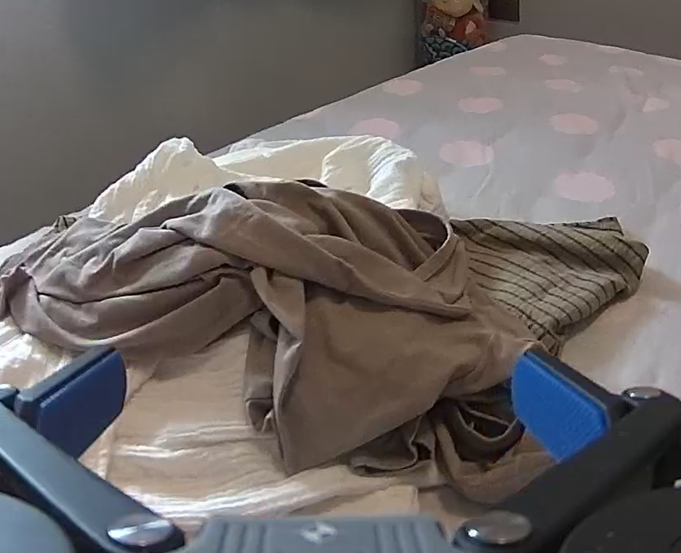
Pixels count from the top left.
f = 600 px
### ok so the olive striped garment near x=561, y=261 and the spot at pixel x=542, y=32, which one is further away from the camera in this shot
spot at pixel x=542, y=32

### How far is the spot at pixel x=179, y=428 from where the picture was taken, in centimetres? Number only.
33.4

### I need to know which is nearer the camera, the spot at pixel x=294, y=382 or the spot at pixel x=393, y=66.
spot at pixel x=294, y=382

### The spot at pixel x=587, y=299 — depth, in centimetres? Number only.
42.5

